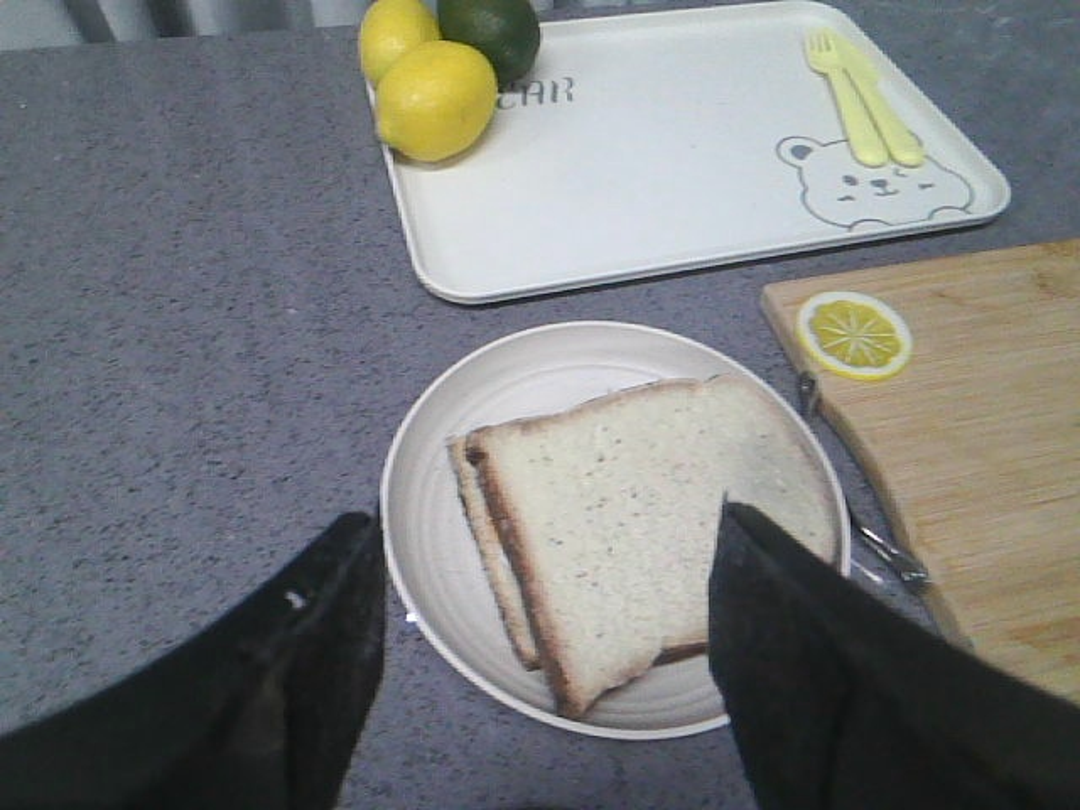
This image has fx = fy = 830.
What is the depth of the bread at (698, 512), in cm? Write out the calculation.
Physical span ~ 15.0 cm
Opposite edges: (493, 586), (821, 469)
Span in the image = sqrt((821 - 493)**2 + (586 - 469)**2) = 348 px
Depth = focal length * physical span / span in the image = 830 * 15.0 / 348 = 35.8 cm
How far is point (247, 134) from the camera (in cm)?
54.3
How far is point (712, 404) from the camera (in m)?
0.36
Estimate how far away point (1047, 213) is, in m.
0.53
